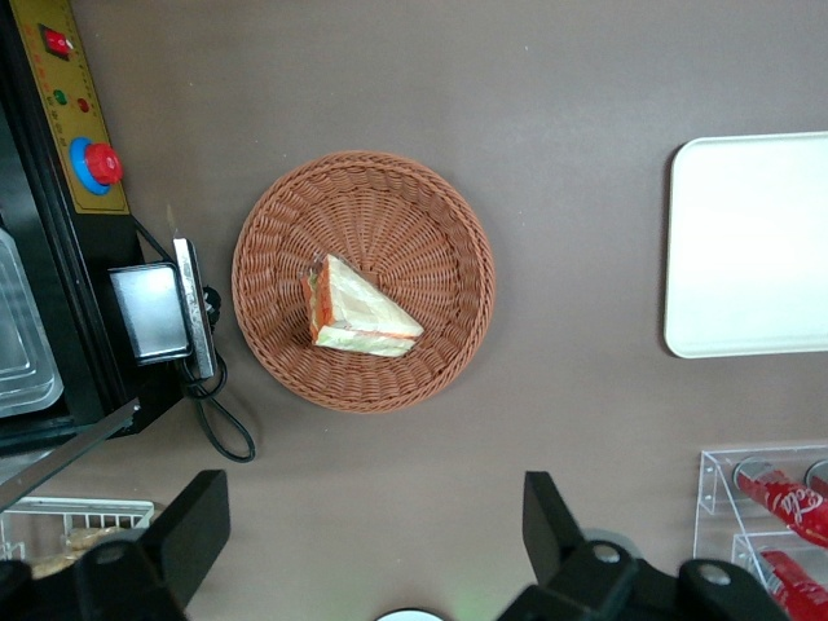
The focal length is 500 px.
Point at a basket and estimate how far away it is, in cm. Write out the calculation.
Pixel: (364, 281)
Edge pixels: (233, 282), (494, 282)
Apparent size = 494 − 233 = 261 px
Physical size ≈ 28.8 cm
Depth = focal length × physical size / apparent size = 500 × 28.8 / 261 = 55.2 cm
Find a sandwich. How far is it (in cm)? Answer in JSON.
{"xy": [359, 311], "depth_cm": 51.7}
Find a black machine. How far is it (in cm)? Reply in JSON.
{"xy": [52, 246], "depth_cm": 46.2}
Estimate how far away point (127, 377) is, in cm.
51.9
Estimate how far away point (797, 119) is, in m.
0.583
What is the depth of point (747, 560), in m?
0.664
